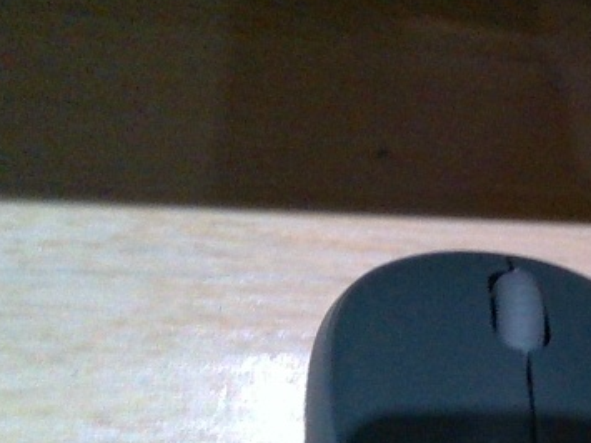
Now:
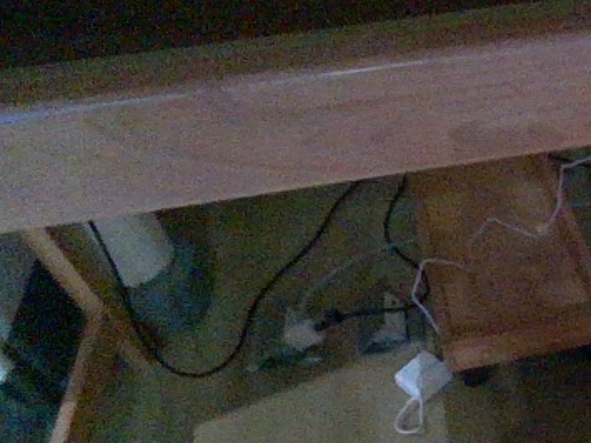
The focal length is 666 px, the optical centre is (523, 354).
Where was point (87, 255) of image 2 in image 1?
out of view
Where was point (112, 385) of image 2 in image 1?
out of view
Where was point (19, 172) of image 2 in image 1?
out of view
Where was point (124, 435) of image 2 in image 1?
out of view
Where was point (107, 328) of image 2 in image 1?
out of view
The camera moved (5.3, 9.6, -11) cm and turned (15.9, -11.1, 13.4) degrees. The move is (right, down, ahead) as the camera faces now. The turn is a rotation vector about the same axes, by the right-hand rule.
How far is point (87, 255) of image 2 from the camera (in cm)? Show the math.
In image 1: out of view, so can't triangulate
Depth: about 96.2 cm
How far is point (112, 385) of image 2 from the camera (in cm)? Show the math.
In image 1: out of view, so can't triangulate
Depth: about 106.1 cm
